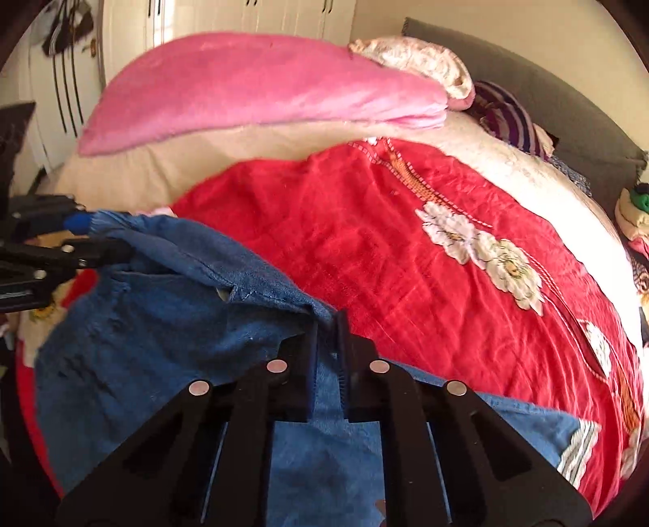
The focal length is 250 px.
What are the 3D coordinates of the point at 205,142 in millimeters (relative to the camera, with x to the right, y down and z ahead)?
(-218, -213, 384)

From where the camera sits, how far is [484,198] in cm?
35.4

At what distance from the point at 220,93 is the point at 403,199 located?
408 millimetres

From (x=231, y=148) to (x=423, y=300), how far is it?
1.214ft

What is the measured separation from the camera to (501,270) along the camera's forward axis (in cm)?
23.9

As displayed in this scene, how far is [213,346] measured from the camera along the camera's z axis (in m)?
0.133

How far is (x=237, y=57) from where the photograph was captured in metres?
0.393

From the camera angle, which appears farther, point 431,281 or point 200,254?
point 431,281

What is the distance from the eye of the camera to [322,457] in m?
0.115

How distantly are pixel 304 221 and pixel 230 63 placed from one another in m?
0.451

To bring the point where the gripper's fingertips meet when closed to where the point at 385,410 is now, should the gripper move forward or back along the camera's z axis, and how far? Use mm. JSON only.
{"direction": "back", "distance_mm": 70}

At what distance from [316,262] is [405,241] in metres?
0.093

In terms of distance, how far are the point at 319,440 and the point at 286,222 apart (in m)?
0.181

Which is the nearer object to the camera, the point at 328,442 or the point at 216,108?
the point at 328,442

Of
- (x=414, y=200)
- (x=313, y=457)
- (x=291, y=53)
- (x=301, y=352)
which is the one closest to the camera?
(x=301, y=352)

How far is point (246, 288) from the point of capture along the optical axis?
0.113 meters

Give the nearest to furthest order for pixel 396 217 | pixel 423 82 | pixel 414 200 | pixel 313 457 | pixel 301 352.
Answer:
pixel 301 352 → pixel 313 457 → pixel 396 217 → pixel 414 200 → pixel 423 82

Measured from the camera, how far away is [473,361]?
0.167 meters

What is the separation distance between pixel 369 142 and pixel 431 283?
0.286 meters

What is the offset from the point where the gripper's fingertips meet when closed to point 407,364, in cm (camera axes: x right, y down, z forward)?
(5.7, 3.7, 2.7)

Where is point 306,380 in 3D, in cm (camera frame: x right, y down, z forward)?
(-0.6, 3.9, 7.3)

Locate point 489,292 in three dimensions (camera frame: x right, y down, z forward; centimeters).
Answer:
(17.2, 3.5, 21.7)

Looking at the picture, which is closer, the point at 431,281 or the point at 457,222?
the point at 431,281

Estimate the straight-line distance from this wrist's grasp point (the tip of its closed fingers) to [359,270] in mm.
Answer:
87

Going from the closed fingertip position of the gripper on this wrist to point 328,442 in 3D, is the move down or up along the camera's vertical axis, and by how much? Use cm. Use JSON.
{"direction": "down", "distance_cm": 7.6}

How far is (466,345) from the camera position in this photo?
0.176 metres

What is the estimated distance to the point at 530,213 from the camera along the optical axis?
0.348m
